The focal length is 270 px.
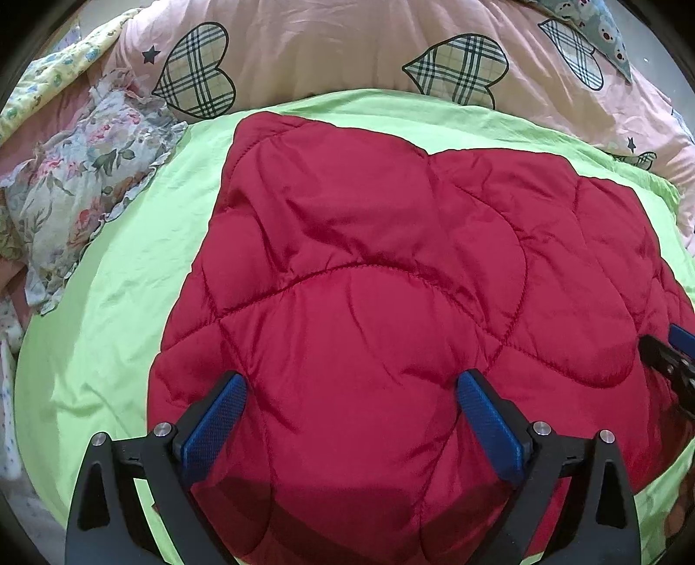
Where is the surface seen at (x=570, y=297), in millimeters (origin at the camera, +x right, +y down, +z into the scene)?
(121, 4, 113)

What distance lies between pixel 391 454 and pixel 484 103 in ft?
1.809

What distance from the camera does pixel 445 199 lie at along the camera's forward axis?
16.0 cm

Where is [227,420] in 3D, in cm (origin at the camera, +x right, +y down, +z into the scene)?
(-4.6, 4.9, 8.6)

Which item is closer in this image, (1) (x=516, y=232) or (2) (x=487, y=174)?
(1) (x=516, y=232)

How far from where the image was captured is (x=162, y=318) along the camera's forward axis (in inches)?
8.85

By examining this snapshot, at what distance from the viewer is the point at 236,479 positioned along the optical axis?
0.086 metres

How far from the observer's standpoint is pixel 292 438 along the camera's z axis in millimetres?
94

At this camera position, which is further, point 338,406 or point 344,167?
point 344,167

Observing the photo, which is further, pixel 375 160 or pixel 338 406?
pixel 375 160

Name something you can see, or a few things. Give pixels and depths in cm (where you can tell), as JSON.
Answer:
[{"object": "red quilted garment", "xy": [391, 282], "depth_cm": 12.6}, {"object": "lime green sheet", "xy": [121, 282], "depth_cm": 25.2}, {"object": "floral ruffled pillow", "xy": [79, 183]}]

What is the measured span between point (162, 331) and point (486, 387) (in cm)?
26.6

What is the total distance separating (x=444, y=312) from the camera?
0.385 ft

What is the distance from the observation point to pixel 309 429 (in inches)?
3.70

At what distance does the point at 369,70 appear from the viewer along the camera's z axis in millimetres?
348

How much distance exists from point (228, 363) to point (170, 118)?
22.18 inches

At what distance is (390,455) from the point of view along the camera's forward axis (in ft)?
0.288

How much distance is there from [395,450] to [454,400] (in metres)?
0.032
